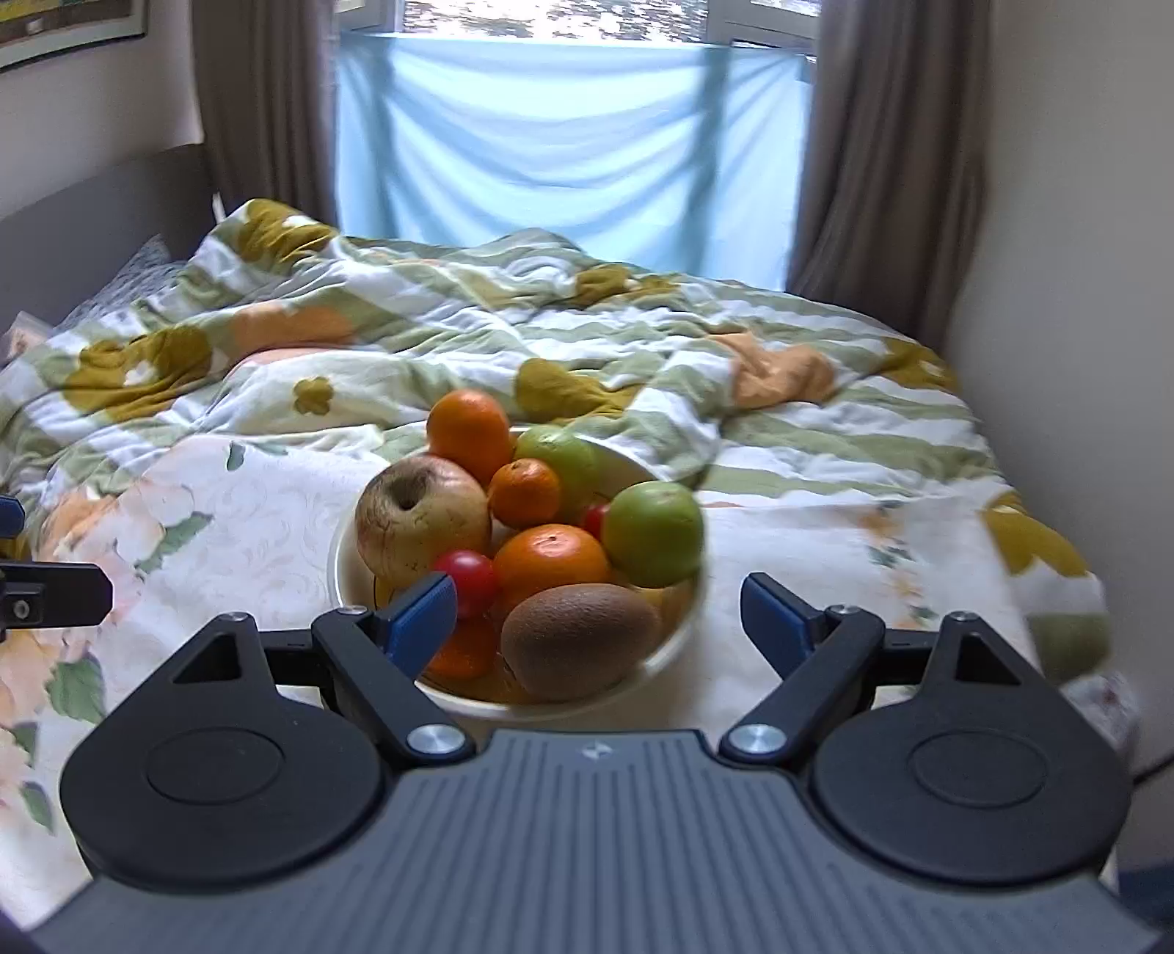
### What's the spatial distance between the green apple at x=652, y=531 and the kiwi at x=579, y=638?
About 7.1 cm

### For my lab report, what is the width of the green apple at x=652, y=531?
About 4.9 cm

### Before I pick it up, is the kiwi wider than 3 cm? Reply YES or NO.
YES

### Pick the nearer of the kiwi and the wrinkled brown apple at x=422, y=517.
The kiwi

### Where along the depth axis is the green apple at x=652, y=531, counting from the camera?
About 24.9 cm

